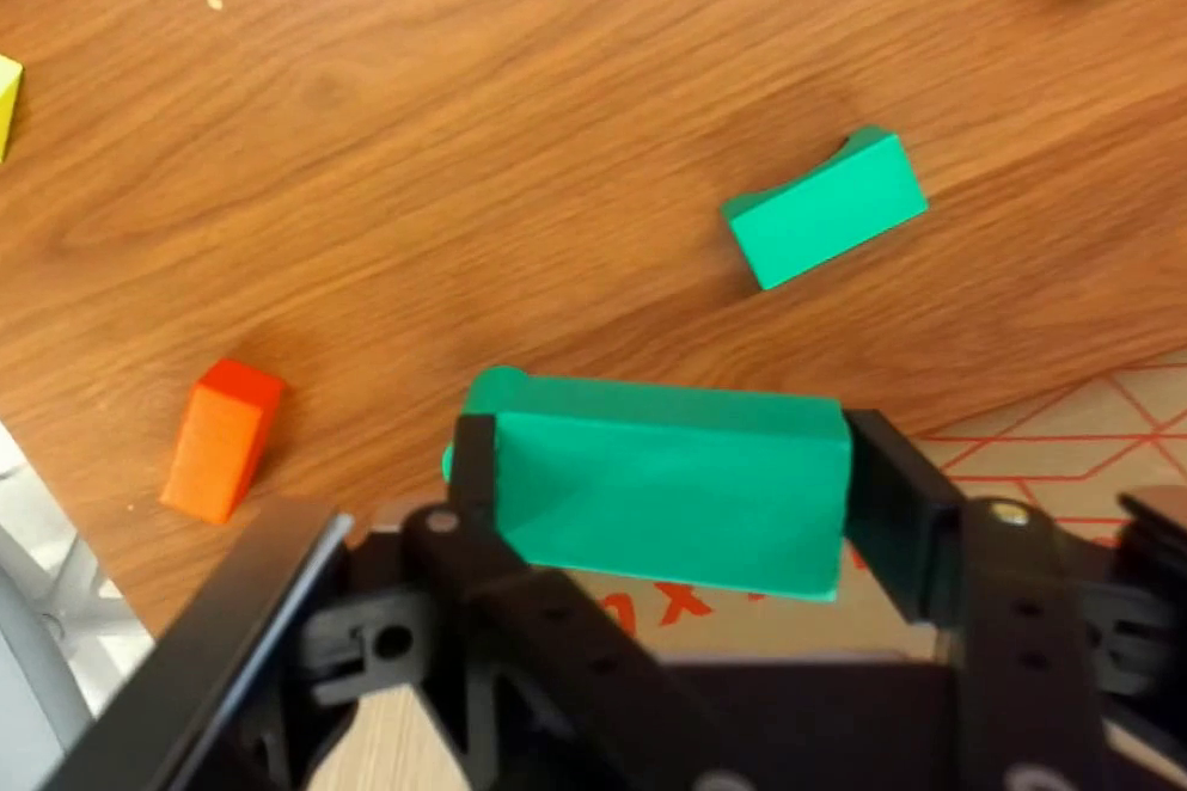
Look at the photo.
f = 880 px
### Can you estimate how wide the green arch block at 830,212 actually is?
~0.033 meters

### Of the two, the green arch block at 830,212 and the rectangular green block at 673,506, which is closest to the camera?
the rectangular green block

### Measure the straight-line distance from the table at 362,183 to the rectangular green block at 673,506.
~0.236 meters

